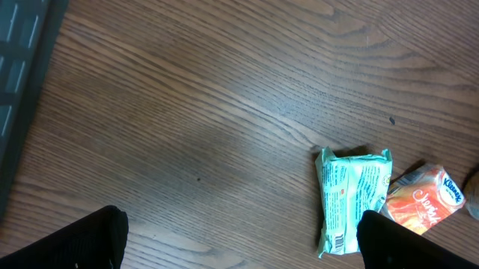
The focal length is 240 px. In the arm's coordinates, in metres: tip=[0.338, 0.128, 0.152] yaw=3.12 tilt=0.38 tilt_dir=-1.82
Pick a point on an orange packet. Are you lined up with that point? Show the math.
Orange packet: pixel (424, 198)
Spot straight below the gripper: (225, 154)
Error right in the image ≈ 0.206 m
Error up in the image ≈ -0.043 m
Image right, in the arm's axes = (cos(yaw), sin(yaw)) = (cos(3.12), sin(3.12)) = (-1.000, 0.022)
Image up, in the arm's axes = (-sin(yaw), cos(yaw)) = (-0.022, -1.000)
Move = error right × image right + error up × image up = 0.206 × (-1.000, 0.022) + (-0.043) × (-0.022, -1.000) = (-0.205, 0.048) m
Goal = tip + move = (0.338, 0.128) + (-0.205, 0.048) = (0.133, 0.176) m
Length of the move = √((-0.205)² + 0.048²) = 0.211 m
Lined up (within 0.02 m)? 0.211 ≥ 0.02, so no
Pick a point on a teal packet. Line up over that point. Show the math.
Teal packet: pixel (355, 175)
Spot straight below the gripper: (225, 154)
Error right in the image ≈ 0.127 m
Error up in the image ≈ -0.017 m
Image right, in the arm's axes = (cos(yaw), sin(yaw)) = (cos(3.12), sin(3.12)) = (-1.000, 0.022)
Image up, in the arm's axes = (-sin(yaw), cos(yaw)) = (-0.022, -1.000)
Move = error right × image right + error up × image up = 0.127 × (-1.000, 0.022) + (-0.017) × (-0.022, -1.000) = (-0.127, 0.020) m
Goal = tip + move = (0.338, 0.128) + (-0.127, 0.020) = (0.211, 0.148) m
Length of the move = √((-0.127)² + 0.020²) = 0.129 m
Lined up to begin with (within 0.02 m)? 0.129 ≥ 0.02, so no
